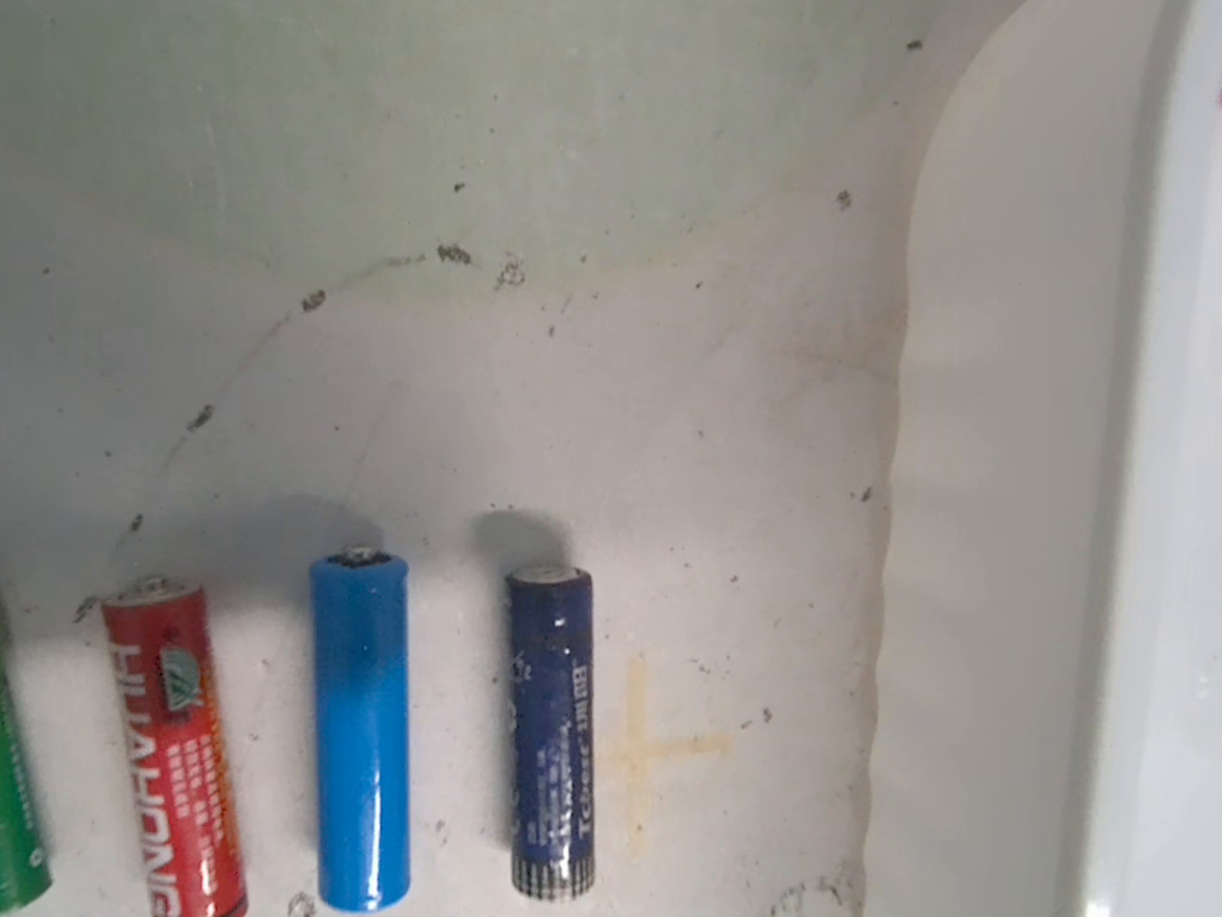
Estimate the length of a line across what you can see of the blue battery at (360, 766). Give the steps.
Actual size ≈ 5.0 cm
Edge pixels: (358, 548), (362, 912)
Size in the image = sqrt((362 - 358)^2 + (912 - 548)^2) = 364 px
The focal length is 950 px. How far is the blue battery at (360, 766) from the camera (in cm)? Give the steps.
Distance = focal length * actual size / size in the image = 950 * 5.0 / 364 = 13.0 cm
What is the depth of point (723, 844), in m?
0.17
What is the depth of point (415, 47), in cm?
13.4
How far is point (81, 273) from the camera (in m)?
0.13
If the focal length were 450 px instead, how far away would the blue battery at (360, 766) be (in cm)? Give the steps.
Distance = focal length * actual size / size in the image = 450 * 5.0 / 364 = 6.2 cm
